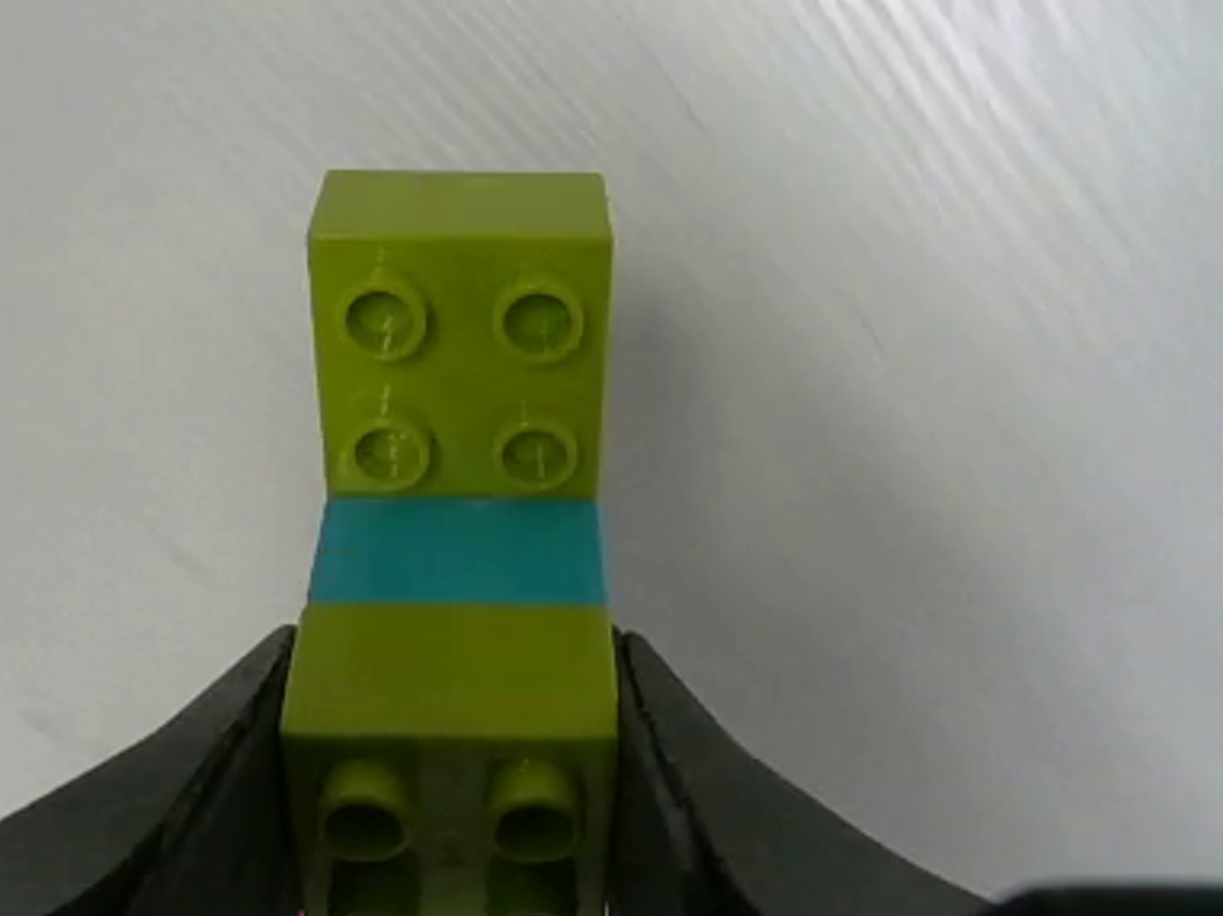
The lime brick located at 456,280 width? A rough figure will do.

3 cm

